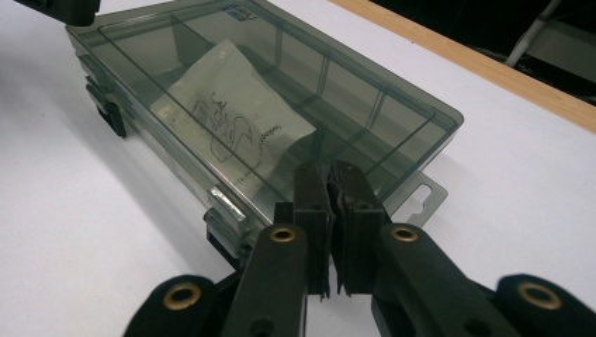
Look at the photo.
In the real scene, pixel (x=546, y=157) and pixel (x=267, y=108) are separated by 220 millimetres, point to point.
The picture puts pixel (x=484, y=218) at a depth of 187 millimetres.
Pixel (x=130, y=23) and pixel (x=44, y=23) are 131 millimetres apart.
